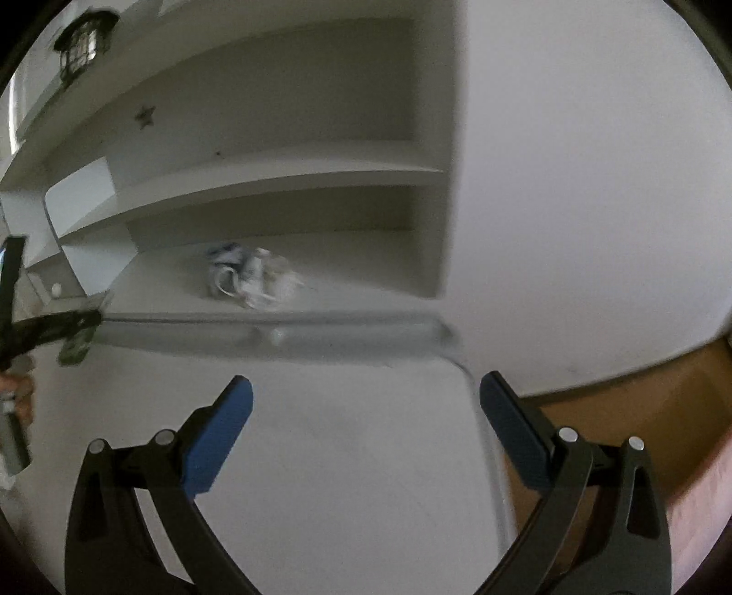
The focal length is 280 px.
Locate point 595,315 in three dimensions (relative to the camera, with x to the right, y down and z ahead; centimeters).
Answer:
(59.7, 3.1, 56.3)

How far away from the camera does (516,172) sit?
0.360m

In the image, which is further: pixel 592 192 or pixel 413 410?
pixel 592 192

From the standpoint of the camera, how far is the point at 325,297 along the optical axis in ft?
0.939

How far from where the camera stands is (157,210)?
8.44 inches

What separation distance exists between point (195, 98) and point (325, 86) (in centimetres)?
20.3

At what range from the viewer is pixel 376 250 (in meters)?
0.356

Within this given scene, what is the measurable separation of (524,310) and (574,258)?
0.162 metres

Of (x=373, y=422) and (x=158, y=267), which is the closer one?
(x=373, y=422)

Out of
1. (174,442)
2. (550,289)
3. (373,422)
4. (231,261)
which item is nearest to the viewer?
(174,442)

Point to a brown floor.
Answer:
(641,403)

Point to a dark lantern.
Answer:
(79, 44)

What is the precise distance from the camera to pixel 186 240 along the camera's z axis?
420 mm

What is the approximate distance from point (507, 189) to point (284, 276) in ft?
1.169

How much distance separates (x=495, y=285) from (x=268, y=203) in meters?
0.432

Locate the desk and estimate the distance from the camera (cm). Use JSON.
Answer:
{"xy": [343, 457], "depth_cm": 16.9}

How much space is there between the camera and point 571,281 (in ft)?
1.628

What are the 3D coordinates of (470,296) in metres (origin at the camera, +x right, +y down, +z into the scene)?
(0.202, -0.014, 0.528)

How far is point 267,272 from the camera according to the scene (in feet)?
0.955

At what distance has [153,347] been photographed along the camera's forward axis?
0.245 m
